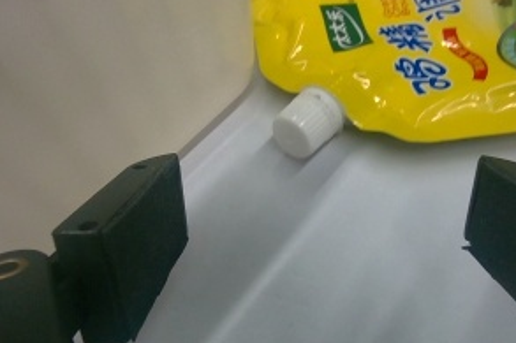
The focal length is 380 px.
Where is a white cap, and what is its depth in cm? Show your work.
Location: (307, 132)
Edges: (281, 149), (334, 97)
Size in the image = √((334 − 281)² + (149 − 97)²) = 74 px
True size ≈ 2.8 cm
Depth = focal length × true size / size in the image = 380 × 2.8 / 74 = 14.4 cm
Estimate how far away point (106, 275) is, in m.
0.070
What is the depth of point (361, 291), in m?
0.127
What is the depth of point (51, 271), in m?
0.068
